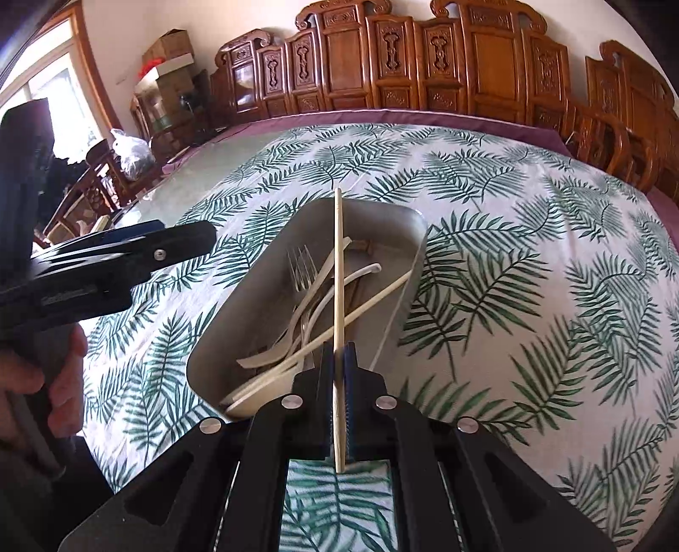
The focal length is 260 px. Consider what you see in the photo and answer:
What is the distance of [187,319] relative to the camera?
0.845 ft

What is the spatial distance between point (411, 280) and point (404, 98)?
1.165 meters

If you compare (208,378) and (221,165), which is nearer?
(208,378)

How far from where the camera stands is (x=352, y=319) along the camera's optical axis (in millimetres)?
197

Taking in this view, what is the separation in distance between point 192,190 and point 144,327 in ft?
1.236

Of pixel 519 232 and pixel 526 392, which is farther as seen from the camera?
pixel 519 232

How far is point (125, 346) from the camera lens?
0.820ft

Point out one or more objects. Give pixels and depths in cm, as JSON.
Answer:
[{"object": "fork", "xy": [302, 268], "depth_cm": 24.2}, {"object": "metal tray", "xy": [263, 271], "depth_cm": 21.7}, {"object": "leaf-print tablecloth", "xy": [531, 271], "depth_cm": 20.7}]

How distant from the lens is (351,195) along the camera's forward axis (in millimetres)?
341

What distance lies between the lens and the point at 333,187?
1.191 ft

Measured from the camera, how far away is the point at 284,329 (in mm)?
226

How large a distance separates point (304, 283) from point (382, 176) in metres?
0.223

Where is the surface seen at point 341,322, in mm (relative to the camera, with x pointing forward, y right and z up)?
(136, 2, -19)

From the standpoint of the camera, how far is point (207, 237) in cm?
12.4

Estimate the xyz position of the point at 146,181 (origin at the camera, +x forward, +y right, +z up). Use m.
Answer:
(1.294, -1.275, 0.704)

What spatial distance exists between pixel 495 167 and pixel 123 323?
0.620m

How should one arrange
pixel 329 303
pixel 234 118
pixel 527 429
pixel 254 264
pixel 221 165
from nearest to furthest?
pixel 527 429 < pixel 254 264 < pixel 329 303 < pixel 221 165 < pixel 234 118

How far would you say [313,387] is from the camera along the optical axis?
9.1 cm
